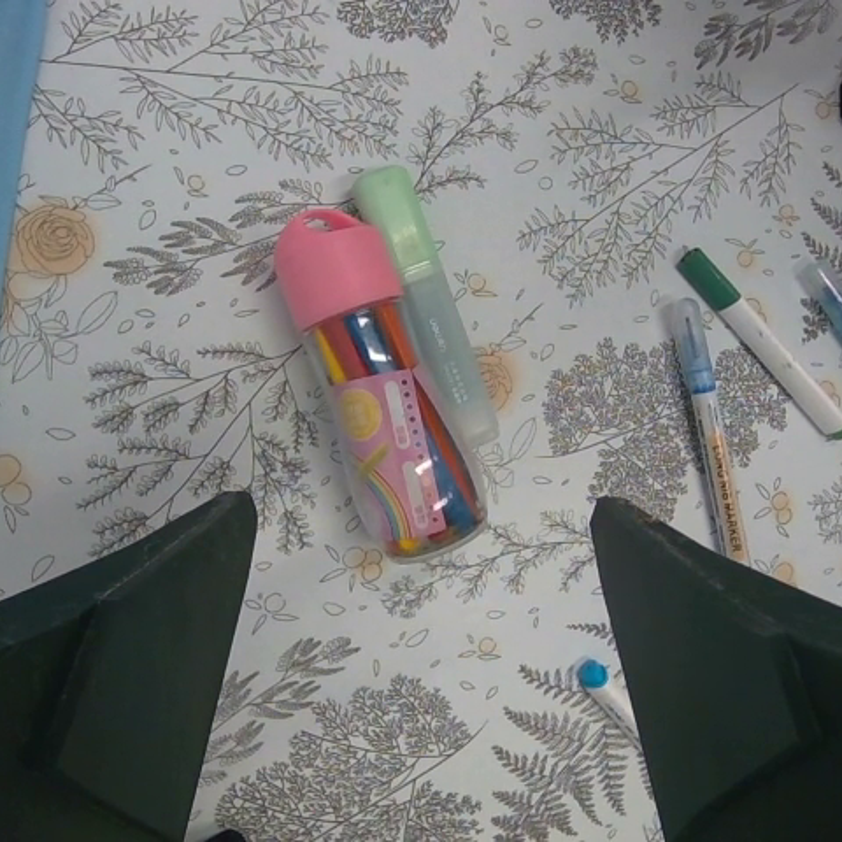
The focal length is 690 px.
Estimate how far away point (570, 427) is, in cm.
31.0
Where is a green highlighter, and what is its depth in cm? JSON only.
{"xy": [385, 197], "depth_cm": 26.8}
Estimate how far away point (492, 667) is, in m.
0.304
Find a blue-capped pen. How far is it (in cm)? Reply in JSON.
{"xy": [818, 276], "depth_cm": 32.9}
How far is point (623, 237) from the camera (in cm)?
31.3
